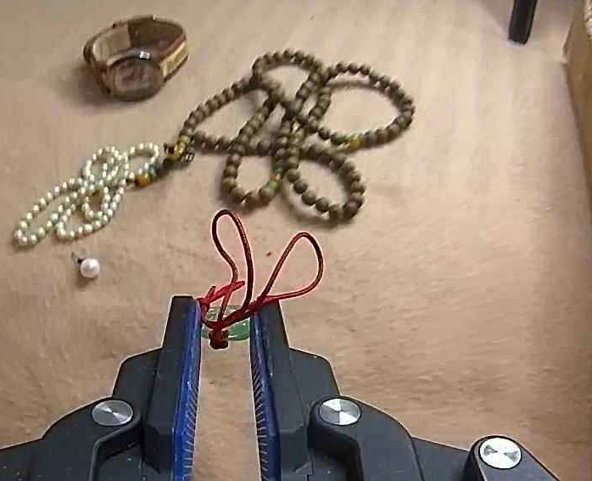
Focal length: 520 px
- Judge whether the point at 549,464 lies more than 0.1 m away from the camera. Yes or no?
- Yes
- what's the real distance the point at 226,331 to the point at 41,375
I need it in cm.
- 10.0 cm
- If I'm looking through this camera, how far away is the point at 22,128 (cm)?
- 25.7 cm
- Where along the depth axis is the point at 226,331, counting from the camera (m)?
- 0.126 m
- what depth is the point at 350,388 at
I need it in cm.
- 18.0 cm
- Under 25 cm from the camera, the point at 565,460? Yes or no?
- Yes
